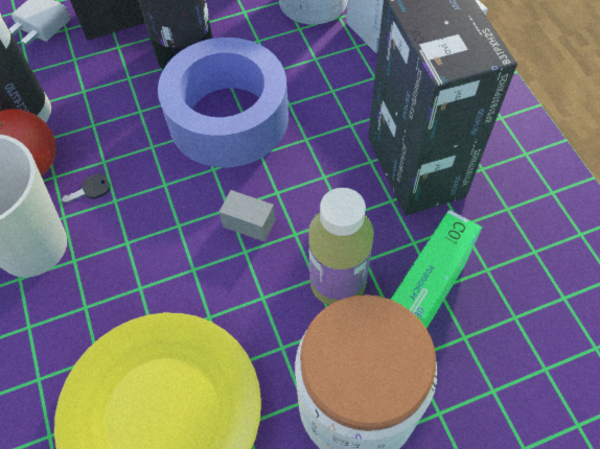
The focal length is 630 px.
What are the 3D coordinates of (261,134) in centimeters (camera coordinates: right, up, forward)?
(-3.4, 8.0, 56.2)

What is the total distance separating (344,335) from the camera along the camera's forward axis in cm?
38.4

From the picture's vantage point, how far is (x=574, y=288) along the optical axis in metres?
0.517

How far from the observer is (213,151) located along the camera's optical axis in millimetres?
565

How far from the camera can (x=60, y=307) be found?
52.1 centimetres

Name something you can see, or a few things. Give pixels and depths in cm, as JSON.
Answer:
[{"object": "box", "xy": [437, 266], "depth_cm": 45.5}, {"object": "key", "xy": [91, 188], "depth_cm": 57.3}, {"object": "plate", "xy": [157, 417], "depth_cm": 47.1}]

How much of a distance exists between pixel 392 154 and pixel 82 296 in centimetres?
28.4

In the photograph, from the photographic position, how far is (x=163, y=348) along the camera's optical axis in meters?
0.493

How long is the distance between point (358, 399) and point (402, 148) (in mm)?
221

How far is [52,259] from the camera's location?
0.531 m

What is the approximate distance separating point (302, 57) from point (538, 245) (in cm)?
29.8

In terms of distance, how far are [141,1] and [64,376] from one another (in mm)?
328

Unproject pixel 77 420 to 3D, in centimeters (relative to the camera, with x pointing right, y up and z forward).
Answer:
(-16.1, -14.2, 46.3)

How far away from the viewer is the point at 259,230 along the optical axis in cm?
53.0

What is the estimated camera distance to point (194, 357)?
490 mm
